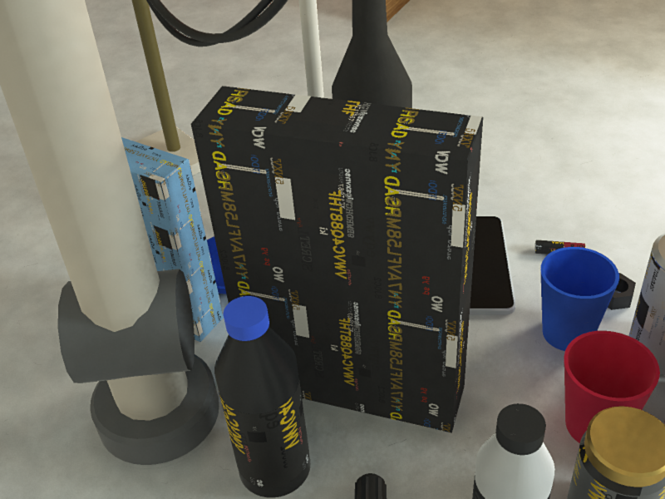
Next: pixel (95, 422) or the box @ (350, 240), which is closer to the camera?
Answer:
the box @ (350, 240)
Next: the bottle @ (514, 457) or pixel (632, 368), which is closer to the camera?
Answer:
the bottle @ (514, 457)
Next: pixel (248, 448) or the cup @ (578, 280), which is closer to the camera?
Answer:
pixel (248, 448)
